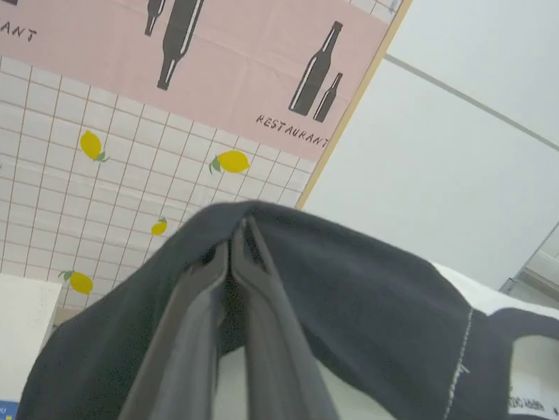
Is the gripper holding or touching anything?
Yes, its fingers appear to be gripping a piece of dark grey fabric.
How far apart, point to point, are the printed wall screen at x=13, y=167 and the point at x=220, y=0? Reply in plain English.
The direct distance between the printed wall screen at x=13, y=167 and the point at x=220, y=0 works out to 0.460 m.
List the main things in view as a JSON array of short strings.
["printed backdrop", "dark grey fabric item", "gripper fingers", "white panels", "blue item at the left edge"]
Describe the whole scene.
A gripper is at a piece of dark grey fabric in the lower part of the view. Behind it is a backdrop with a pink section showing dark bottles and the word RESTAURANT, above a white grid with yellow lemons. Plain white panels fill the right side, and the view is tilted.
Are the camera and the point at x=124, y=179 less than 0.9 m apart? True or false?
true
